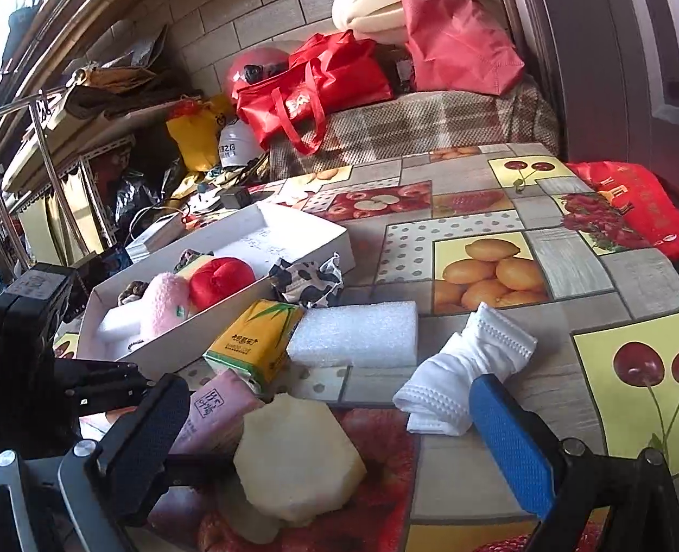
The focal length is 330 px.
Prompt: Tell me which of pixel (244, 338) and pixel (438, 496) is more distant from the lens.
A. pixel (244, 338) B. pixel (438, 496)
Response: A.

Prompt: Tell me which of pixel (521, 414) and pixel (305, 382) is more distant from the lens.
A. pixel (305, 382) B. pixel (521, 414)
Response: A.

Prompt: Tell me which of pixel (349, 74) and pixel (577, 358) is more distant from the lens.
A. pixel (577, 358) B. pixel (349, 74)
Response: B.

